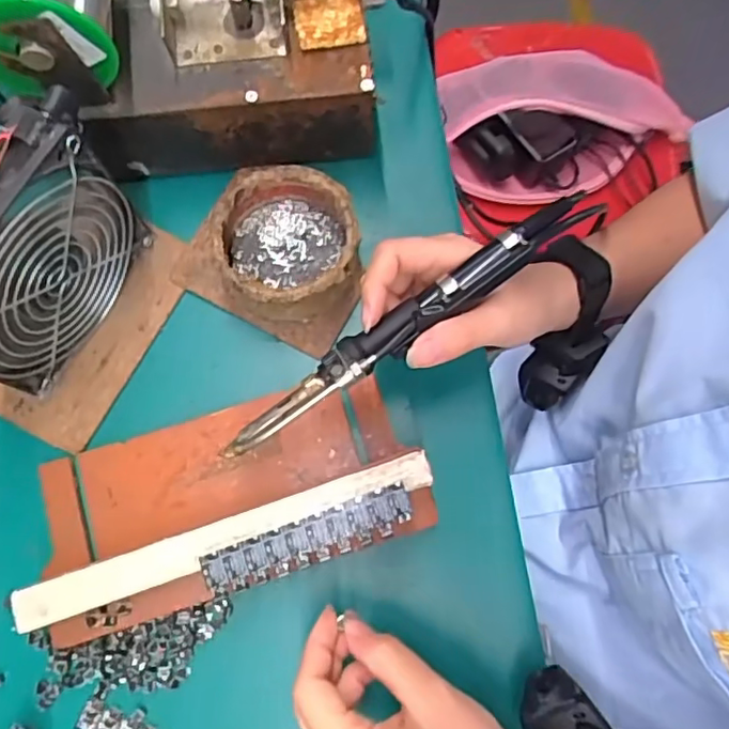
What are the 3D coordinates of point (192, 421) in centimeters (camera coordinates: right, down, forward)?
(-10.0, 3.3, 37.3)

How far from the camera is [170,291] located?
395 mm

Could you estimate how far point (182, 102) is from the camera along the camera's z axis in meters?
0.349

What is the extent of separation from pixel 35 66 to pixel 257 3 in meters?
0.124

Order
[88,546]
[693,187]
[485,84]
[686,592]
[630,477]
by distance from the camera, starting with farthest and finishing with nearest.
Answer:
[485,84] > [693,187] > [88,546] > [630,477] > [686,592]

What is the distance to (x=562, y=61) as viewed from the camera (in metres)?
0.688

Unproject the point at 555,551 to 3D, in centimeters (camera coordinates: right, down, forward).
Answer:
(12.7, 12.4, 42.4)

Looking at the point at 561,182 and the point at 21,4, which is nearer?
the point at 21,4

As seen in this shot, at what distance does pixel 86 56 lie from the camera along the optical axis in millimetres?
318

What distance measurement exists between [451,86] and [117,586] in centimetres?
59.9

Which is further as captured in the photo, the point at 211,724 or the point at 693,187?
the point at 693,187

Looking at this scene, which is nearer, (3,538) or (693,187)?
(3,538)

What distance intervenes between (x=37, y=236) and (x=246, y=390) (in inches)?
5.38

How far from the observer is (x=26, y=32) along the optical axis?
294 mm

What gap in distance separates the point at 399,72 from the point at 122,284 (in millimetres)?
239

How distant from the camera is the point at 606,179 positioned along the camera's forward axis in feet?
2.306

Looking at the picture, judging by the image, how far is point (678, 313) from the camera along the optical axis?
318 millimetres

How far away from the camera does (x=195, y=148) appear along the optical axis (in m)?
0.385

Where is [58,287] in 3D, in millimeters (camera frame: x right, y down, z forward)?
(-160, -40, 333)

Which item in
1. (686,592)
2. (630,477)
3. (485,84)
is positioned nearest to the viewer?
(686,592)

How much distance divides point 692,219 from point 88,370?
0.382m

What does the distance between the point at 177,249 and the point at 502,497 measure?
0.254 meters

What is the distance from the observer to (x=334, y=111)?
36.6cm
